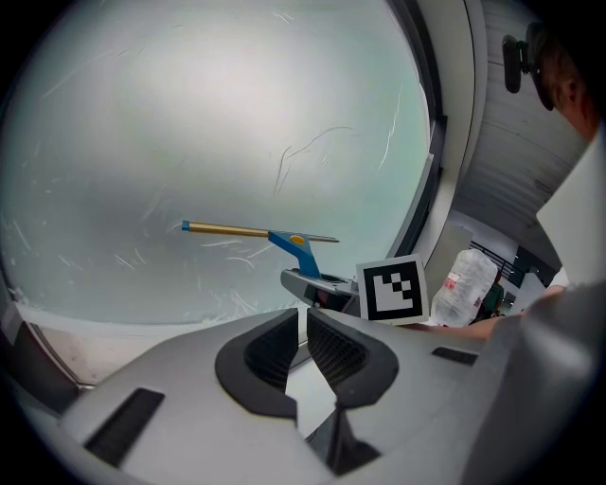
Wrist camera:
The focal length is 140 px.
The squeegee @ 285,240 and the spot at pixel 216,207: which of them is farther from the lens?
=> squeegee @ 285,240
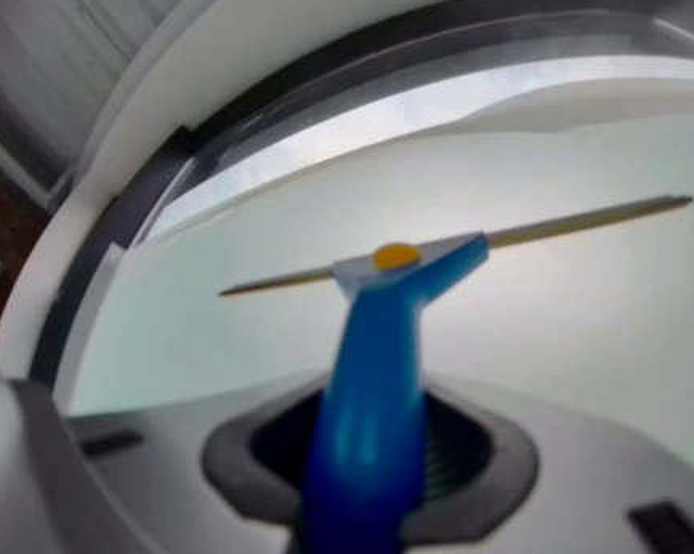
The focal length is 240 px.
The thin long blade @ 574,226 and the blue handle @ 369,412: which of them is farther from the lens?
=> thin long blade
